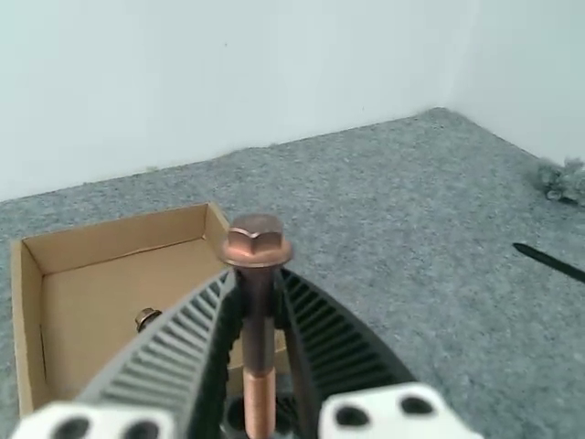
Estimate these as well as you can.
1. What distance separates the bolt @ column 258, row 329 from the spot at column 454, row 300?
0.275 m
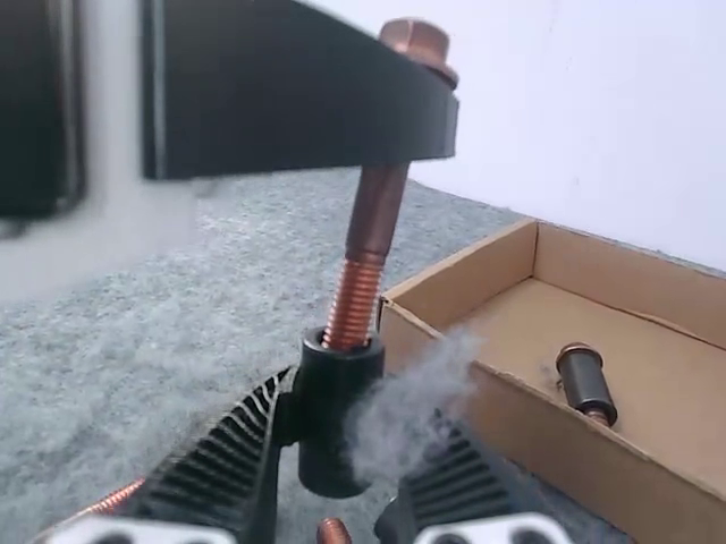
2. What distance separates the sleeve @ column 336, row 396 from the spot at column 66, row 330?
0.206 m
